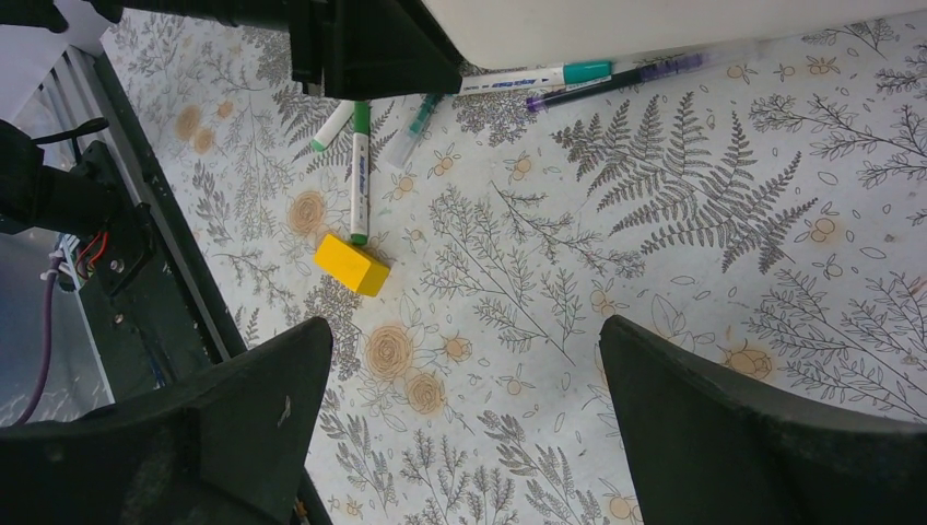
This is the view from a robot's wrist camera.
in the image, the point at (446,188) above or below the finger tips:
above
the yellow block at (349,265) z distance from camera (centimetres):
34.2
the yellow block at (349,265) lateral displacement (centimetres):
8.5 left
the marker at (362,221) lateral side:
left
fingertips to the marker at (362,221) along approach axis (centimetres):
18.2
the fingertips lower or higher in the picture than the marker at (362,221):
lower
